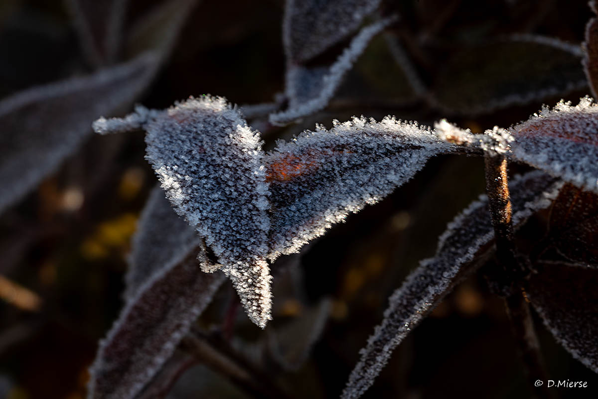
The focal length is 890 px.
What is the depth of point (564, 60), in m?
0.20
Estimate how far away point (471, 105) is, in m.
0.22
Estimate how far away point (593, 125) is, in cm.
14.3
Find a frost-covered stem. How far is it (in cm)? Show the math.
Pixel: (500, 211)
Edges: (493, 155), (509, 273)
Size in pixels = sqrt((509 - 493)**2 + (273 - 155)**2) = 119 px
Physical size ~ 2.0 cm
Depth = focal length * physical size / size in pixels = 890 * 2.0 / 119 = 15.0 cm
